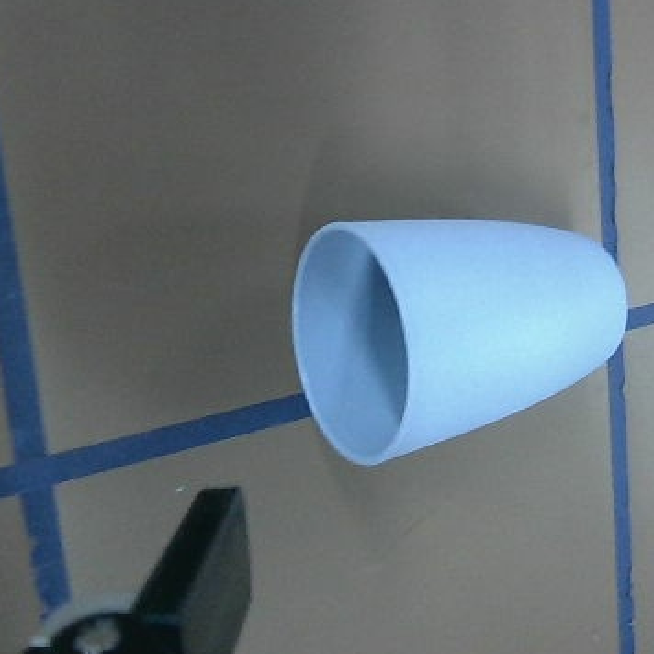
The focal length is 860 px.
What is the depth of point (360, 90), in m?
0.314
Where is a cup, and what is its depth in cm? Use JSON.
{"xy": [436, 327], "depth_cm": 25.5}
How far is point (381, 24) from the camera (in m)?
0.315
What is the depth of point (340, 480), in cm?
32.8
